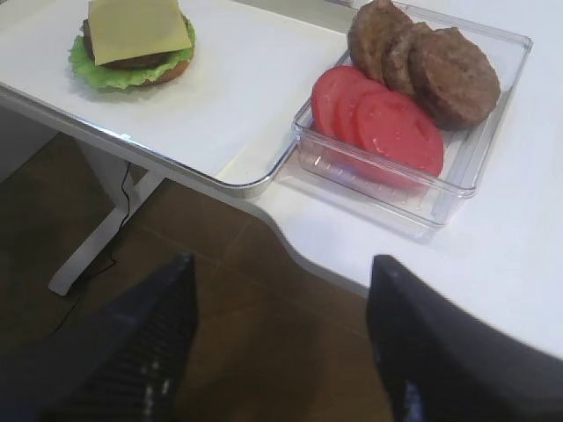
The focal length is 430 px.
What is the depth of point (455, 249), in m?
0.306
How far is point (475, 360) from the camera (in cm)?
6.9
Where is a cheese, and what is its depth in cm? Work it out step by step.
Location: (127, 28)
Edge pixels: (90, 33), (182, 18)
Apparent span = sqrt((182 - 90)^2 + (33 - 18)^2) = 93 px
Physical span ≈ 8.1 cm
Depth = focal length * physical span / apparent span = 430 * 8.1 / 93 = 37.5 cm
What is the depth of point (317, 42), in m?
0.448
